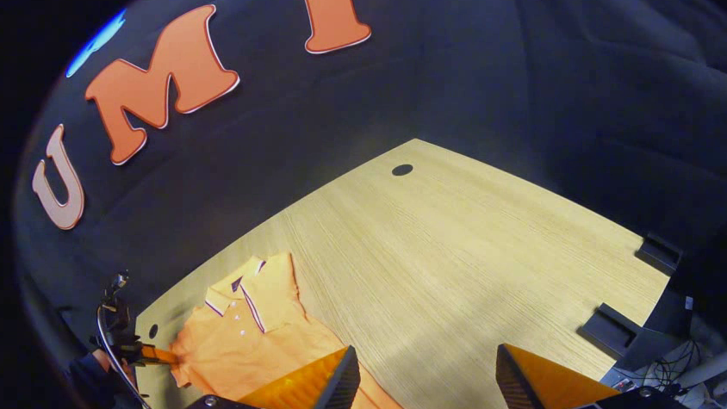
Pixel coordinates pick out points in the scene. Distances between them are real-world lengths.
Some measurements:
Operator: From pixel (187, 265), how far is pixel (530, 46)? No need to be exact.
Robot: 42 inches
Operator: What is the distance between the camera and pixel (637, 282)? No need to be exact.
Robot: 8 inches
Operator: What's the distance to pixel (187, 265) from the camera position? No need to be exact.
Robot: 26 inches
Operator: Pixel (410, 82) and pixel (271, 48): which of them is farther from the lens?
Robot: Pixel (410, 82)
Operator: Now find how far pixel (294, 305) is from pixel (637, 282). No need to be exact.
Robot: 20 inches
